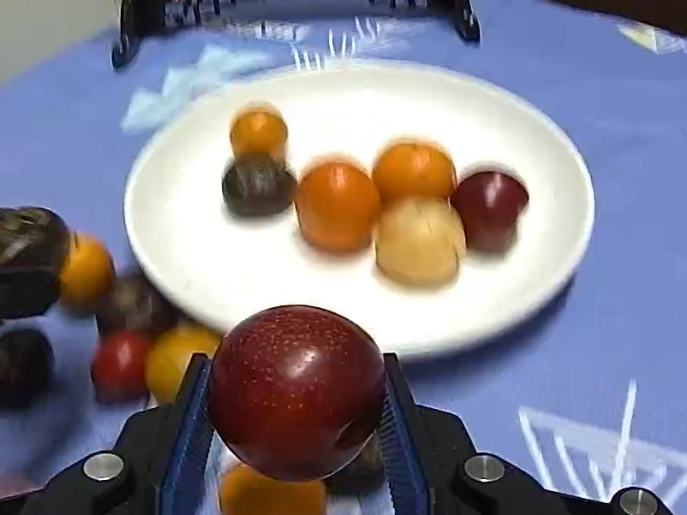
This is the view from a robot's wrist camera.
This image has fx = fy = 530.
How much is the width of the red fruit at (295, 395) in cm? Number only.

4

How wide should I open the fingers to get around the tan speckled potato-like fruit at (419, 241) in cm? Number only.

4

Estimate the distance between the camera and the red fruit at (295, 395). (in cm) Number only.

10

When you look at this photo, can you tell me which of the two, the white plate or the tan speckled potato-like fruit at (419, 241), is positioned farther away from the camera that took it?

white plate

